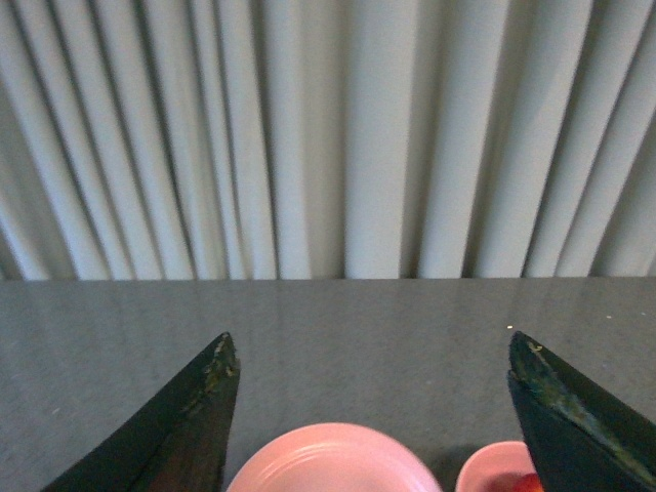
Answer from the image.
how far from the shallow pink plate @ (322, 456) are the gripper tips right now
Answer:
347 millimeters
